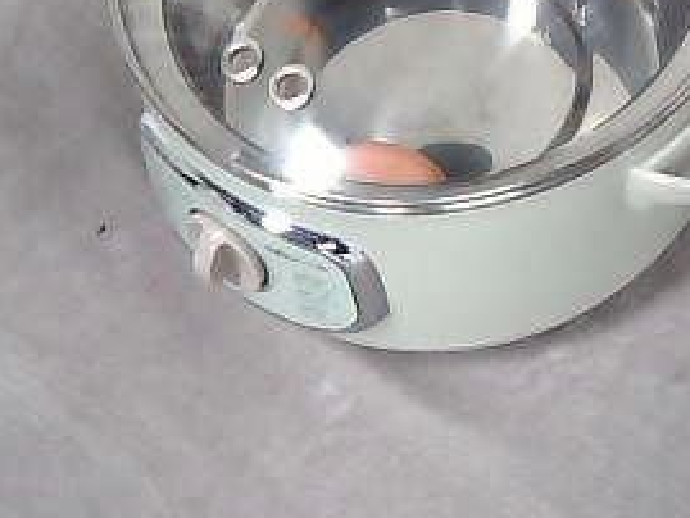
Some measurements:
the spot at (286, 498) z-depth (cm) = 49.0
range to the spot at (437, 160) (cm) = 52.3
Distance (the spot at (570, 273), the spot at (65, 155)) (cm) = 27.7
range to the spot at (570, 273) (cm) = 44.5
